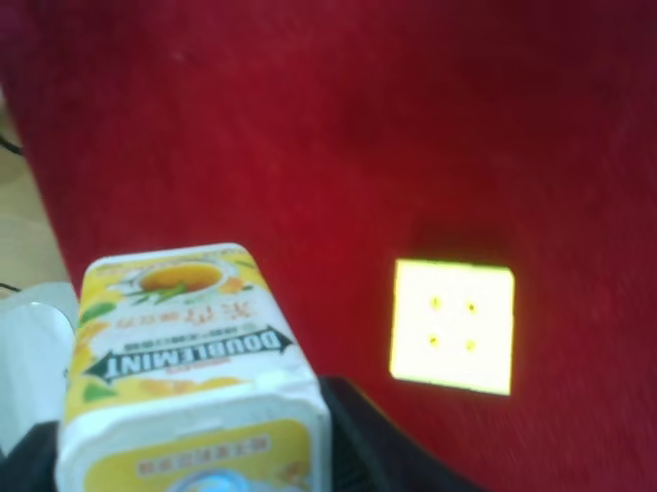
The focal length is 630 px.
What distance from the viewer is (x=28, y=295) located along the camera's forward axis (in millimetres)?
414

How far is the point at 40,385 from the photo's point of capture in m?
0.401

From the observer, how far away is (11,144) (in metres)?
0.434

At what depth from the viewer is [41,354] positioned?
404 millimetres

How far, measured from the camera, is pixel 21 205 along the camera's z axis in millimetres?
426

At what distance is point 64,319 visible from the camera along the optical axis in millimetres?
404

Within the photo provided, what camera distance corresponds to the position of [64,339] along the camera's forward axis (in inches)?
15.88

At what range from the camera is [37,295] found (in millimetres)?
412
